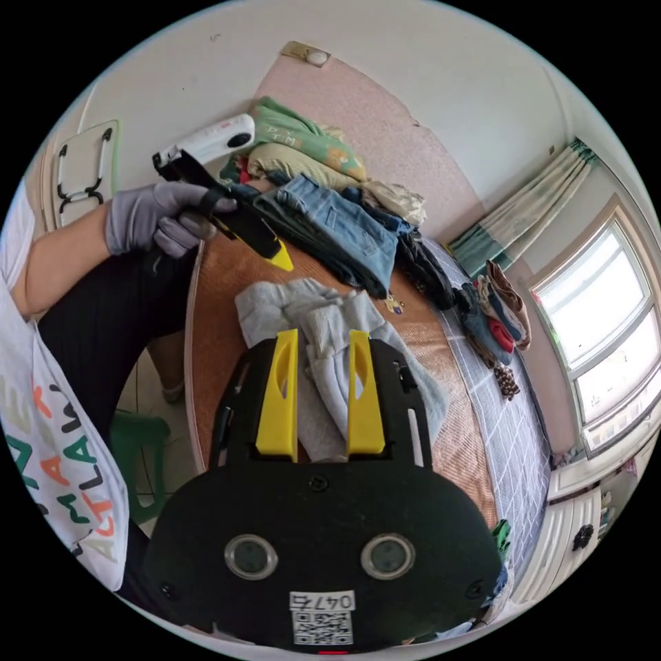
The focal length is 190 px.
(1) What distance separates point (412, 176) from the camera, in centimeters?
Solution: The camera is 118.0 centimeters from point (412, 176).
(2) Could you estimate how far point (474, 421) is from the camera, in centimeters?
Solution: About 61.1 centimeters.
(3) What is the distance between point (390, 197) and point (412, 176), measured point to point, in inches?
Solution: It comes to 35.4 inches.
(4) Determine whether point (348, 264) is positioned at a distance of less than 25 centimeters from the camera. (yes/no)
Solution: No
